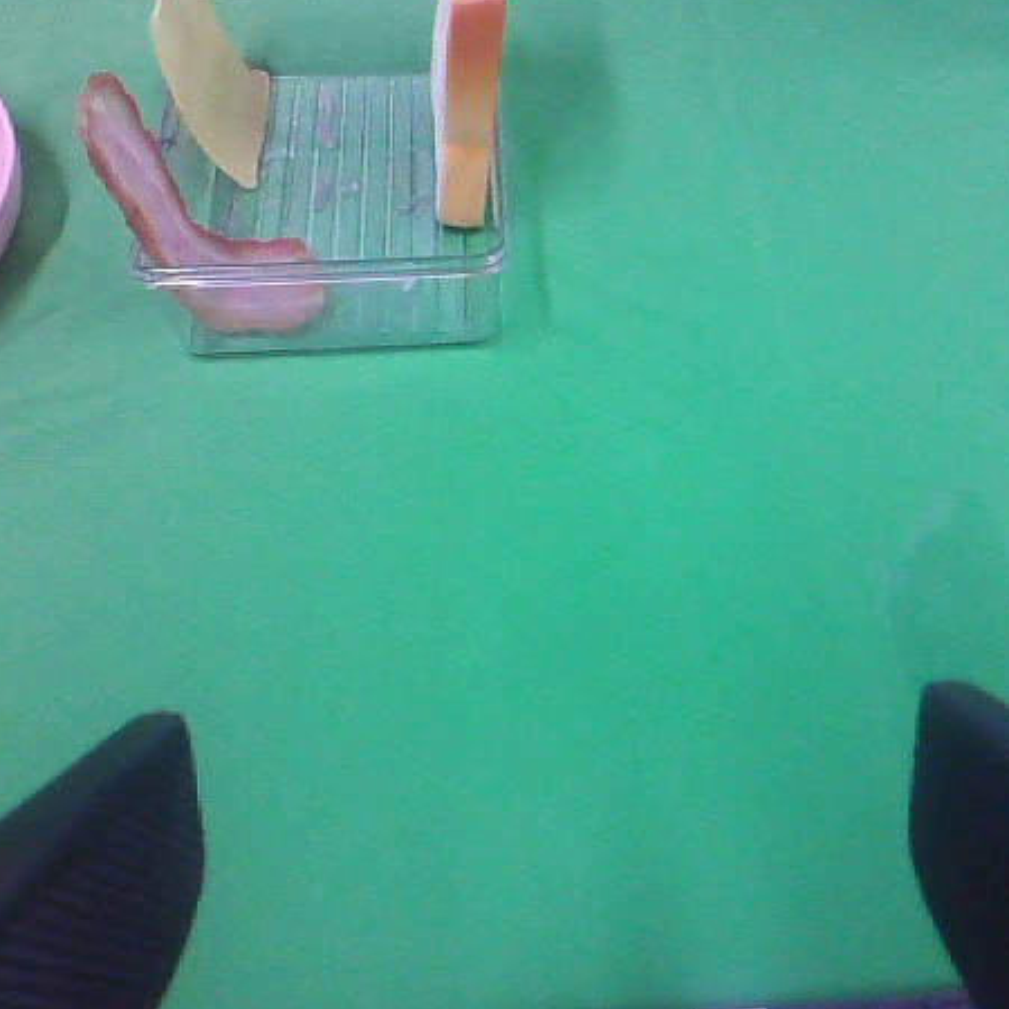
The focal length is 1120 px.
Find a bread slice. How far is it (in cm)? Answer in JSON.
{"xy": [471, 19], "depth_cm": 38.6}
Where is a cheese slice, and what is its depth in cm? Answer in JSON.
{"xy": [220, 97], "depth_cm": 48.0}
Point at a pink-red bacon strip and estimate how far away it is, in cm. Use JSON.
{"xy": [122, 149], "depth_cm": 38.9}
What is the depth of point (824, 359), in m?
0.436
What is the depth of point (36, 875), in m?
0.085
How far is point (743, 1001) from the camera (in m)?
0.307
